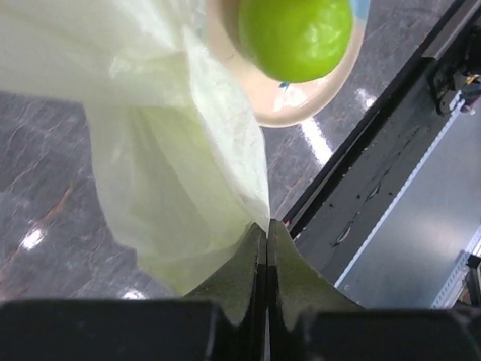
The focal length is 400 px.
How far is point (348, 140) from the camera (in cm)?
45.0
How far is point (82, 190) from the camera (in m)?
0.26
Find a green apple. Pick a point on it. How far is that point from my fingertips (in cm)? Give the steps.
Where the fingertips would meet: pixel (267, 229), depth ≈ 14.9 cm
Green apple: pixel (297, 16), depth ≈ 24.7 cm
Forward = object depth - fingertip depth = 24.7 - 14.9 = 9.8 cm
Right of the fingertips ≈ 1.7 cm
Down from the fingertips ≈ -12.0 cm
Distance = sqrt(forward^2 + right^2 + down^2) = sqrt(9.8^2 + 1.7^2 + (-12.0)^2) = 15.6 cm
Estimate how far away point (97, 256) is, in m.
0.28
